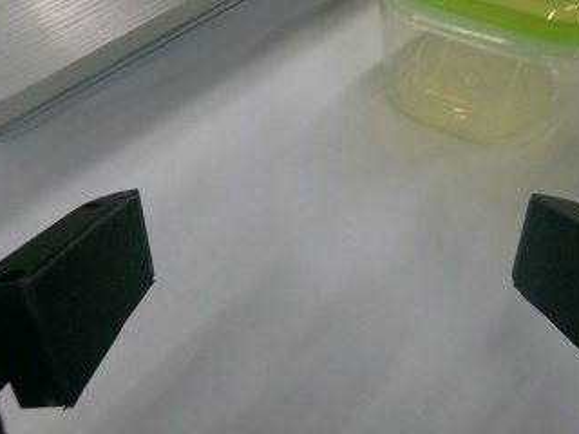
- How far back from the lens is the container @ (520,62)?
- 6.9 in
